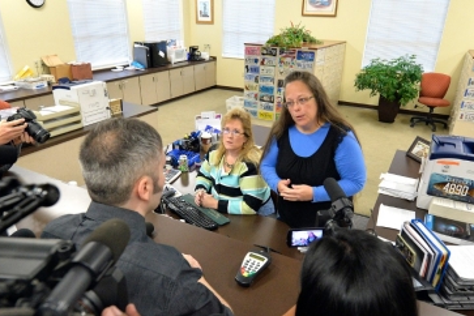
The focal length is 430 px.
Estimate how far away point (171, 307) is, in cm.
111.8
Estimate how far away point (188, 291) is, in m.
1.123
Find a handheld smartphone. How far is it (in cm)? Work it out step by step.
Pixel: (303, 237)
Edges: (287, 240), (323, 231)
Apparent size = sqrt((323 - 287)^2 + (240 - 231)^2) = 37 px
Real size ≈ 12.6 cm
Distance from the camera = focal length * real size / apparent size = 430 * 12.6 / 37 = 146.4 cm
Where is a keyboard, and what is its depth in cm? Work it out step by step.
Pixel: (189, 213)
Edges: (165, 199), (216, 229)
Apparent size = sqrt((216 - 165)^2 + (229 - 199)^2) = 59 px
Real size ≈ 32.2 cm
Distance from the camera = focal length * real size / apparent size = 430 * 32.2 / 59 = 234.7 cm
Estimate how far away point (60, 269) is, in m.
0.679
